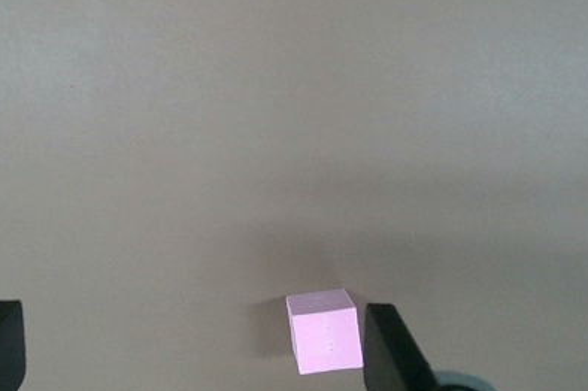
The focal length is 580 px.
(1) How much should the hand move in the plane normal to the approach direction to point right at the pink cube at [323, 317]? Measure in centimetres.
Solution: right by 10.0 cm, then down by 16.5 cm
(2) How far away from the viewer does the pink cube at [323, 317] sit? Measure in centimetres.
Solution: 56.0 cm
